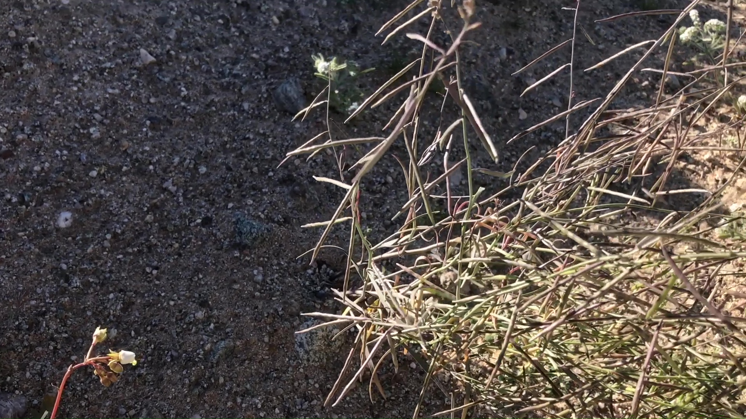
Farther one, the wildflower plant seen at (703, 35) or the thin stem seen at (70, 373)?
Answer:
wildflower plant
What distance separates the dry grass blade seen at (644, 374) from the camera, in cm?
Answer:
48.9
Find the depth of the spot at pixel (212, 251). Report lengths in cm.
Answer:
74.9
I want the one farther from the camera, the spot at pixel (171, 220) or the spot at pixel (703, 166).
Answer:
spot at pixel (703, 166)
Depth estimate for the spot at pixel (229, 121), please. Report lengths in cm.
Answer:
84.0
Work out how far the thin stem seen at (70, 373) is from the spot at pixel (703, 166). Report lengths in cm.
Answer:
64.3
